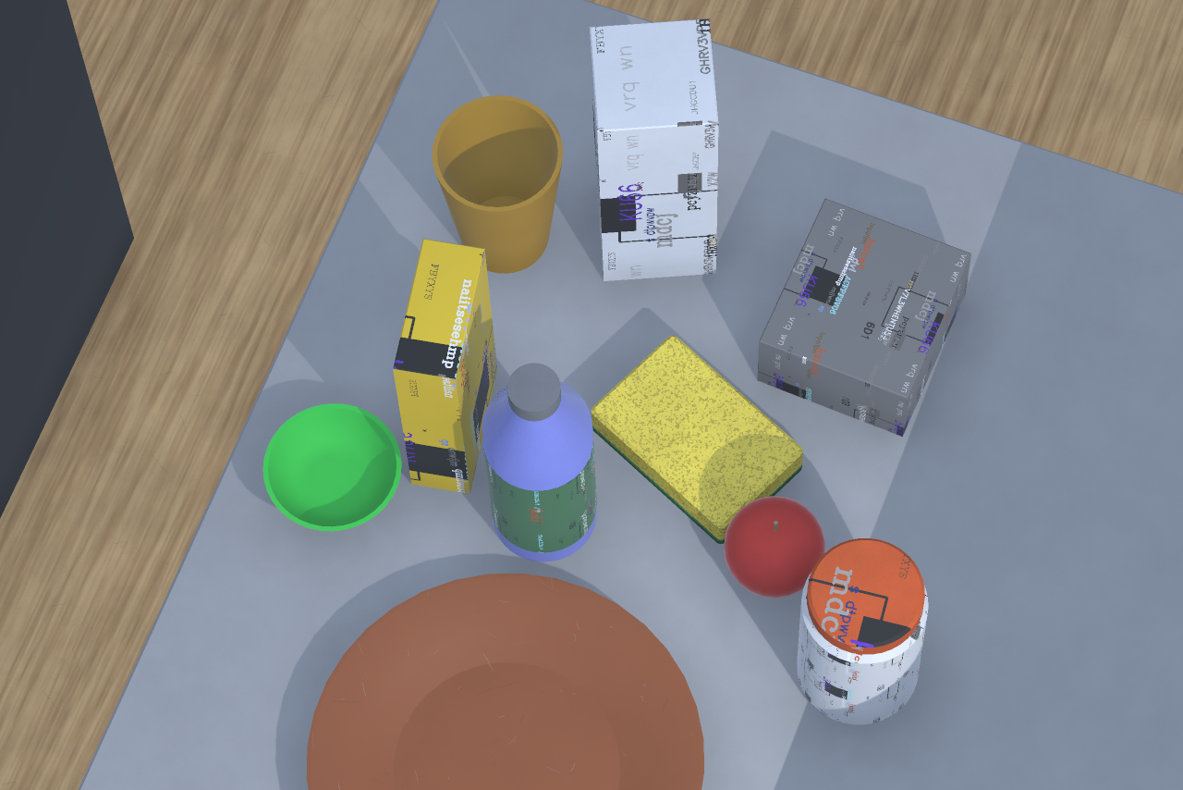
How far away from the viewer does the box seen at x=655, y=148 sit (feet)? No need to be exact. 8 feet
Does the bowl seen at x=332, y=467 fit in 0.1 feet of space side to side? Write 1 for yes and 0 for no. 0
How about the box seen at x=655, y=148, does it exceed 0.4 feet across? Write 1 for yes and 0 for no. 0
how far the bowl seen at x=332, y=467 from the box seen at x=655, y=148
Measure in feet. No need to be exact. 1 foot
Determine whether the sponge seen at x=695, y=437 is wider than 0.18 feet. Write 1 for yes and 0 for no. 1
